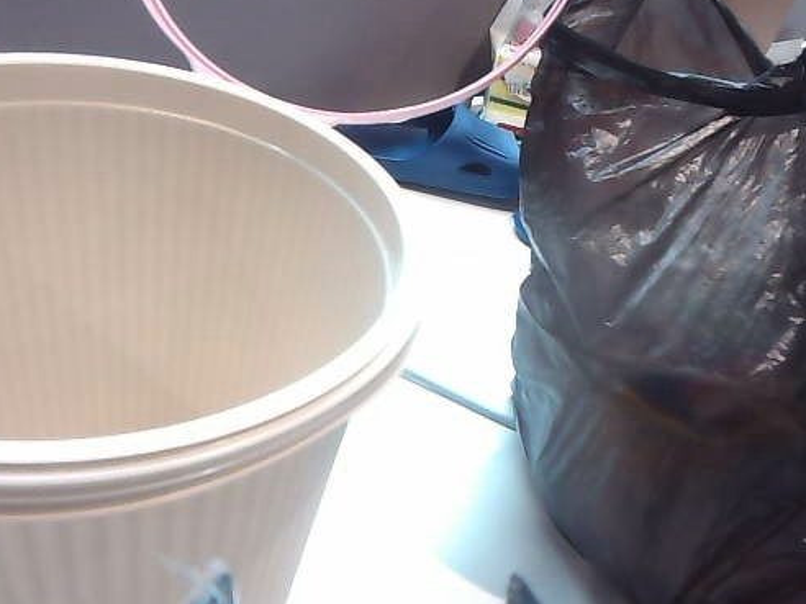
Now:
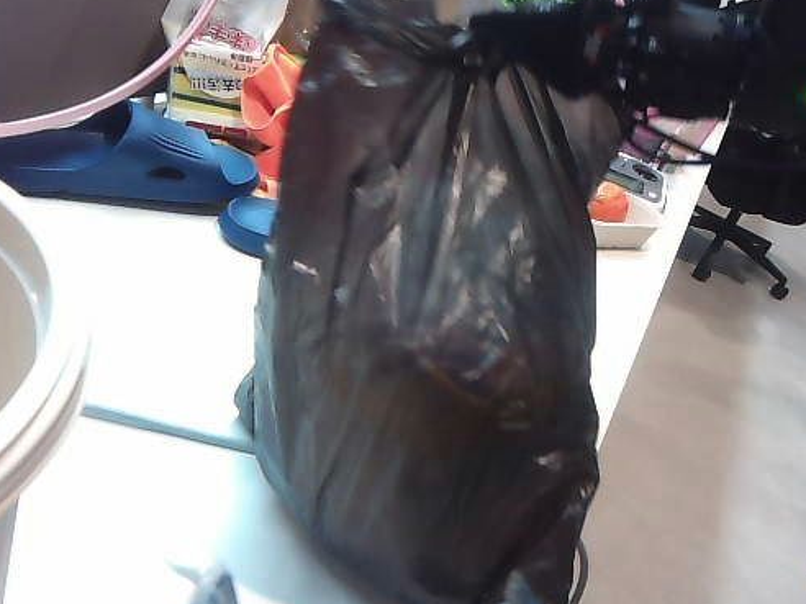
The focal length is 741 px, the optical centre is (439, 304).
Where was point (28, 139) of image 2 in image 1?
[366, 129]
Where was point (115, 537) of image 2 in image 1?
[396, 479]
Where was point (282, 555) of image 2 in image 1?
[533, 532]
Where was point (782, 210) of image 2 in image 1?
out of view
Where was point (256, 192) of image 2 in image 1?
hidden
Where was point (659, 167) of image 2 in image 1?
out of view
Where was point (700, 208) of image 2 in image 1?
out of view
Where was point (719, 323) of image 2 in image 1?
out of view
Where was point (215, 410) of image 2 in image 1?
[490, 388]
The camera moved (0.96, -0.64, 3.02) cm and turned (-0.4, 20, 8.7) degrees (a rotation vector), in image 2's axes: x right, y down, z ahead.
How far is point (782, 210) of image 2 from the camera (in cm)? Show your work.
Match in image 1: out of view, so can't triangulate
Depth ~ 290.3 cm
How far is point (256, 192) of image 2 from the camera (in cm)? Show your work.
Match in image 1: hidden, so can't triangulate
Depth ~ 84.5 cm
